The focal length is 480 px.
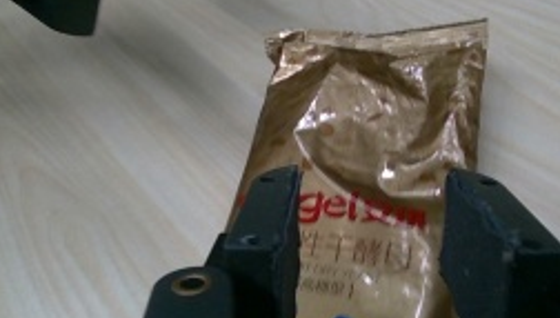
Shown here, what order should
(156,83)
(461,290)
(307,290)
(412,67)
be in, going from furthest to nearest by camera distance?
(156,83), (412,67), (307,290), (461,290)

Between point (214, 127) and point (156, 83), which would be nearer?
point (214, 127)

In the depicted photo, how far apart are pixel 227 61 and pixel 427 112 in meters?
0.119

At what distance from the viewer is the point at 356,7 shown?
0.840ft

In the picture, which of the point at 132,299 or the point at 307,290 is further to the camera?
the point at 132,299

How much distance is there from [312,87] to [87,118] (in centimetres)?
13.0

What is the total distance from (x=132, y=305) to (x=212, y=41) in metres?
0.147

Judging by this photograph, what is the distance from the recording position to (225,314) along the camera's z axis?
0.064m

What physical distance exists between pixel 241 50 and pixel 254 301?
204mm

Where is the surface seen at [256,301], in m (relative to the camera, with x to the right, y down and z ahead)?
(-0.003, 0.022, 0.074)

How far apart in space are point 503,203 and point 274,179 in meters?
0.043

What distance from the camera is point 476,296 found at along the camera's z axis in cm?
7.9

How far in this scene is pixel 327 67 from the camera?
0.201 metres

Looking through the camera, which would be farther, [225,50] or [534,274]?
[225,50]

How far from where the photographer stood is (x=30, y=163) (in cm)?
25.4

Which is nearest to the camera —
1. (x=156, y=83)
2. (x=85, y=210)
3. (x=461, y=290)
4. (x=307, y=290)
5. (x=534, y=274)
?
(x=534, y=274)

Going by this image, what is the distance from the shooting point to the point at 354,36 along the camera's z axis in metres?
0.210

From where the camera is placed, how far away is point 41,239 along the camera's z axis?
8.81 inches

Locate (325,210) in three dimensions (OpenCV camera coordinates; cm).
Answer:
(1.6, 1.7, 16.4)

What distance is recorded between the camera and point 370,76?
19.4 centimetres

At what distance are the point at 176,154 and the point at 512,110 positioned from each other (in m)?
0.151

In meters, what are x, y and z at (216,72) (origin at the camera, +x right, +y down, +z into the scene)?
(-0.032, -0.045, 0.256)

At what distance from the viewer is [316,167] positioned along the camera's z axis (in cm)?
17.4
